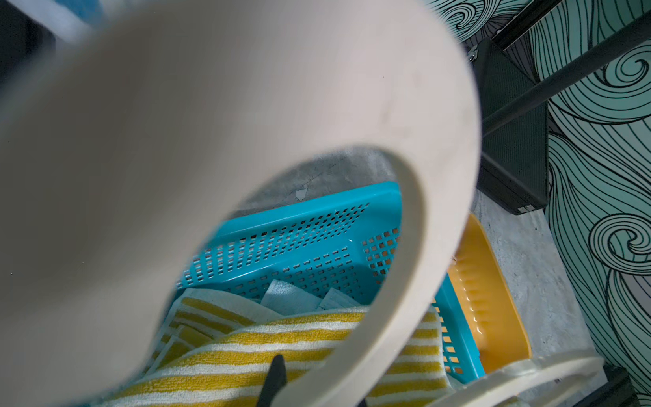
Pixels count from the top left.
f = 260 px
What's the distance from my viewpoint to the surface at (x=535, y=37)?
664 millimeters

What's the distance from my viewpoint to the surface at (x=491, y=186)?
517 millimeters

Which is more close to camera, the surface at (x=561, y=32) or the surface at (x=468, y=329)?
The surface at (x=468, y=329)

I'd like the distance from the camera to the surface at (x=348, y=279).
367 millimeters

